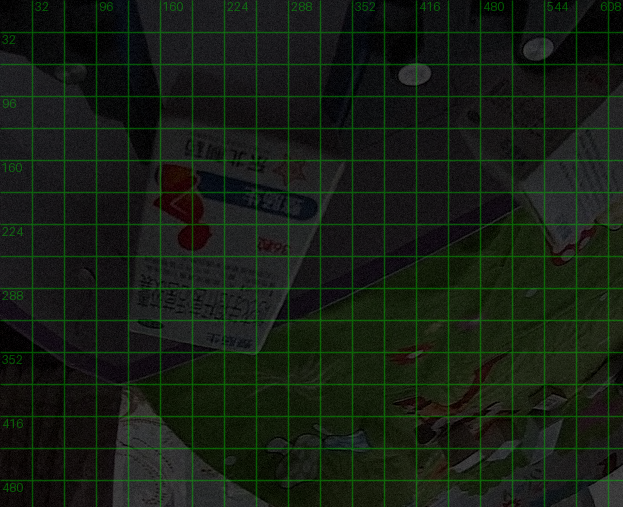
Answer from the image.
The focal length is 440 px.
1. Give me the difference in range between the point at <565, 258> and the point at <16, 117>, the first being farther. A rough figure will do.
approx. 7 centimeters
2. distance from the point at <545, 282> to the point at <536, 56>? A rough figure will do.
approx. 27 centimeters
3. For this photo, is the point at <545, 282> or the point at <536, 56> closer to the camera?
the point at <536, 56>
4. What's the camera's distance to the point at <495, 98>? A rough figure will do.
approx. 12 centimeters
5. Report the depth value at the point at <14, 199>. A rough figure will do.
approx. 22 centimeters
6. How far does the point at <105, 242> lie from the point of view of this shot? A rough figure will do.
approx. 31 centimeters
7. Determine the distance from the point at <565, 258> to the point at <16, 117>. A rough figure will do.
approx. 40 centimeters
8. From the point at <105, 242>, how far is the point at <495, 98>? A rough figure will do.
approx. 29 centimeters
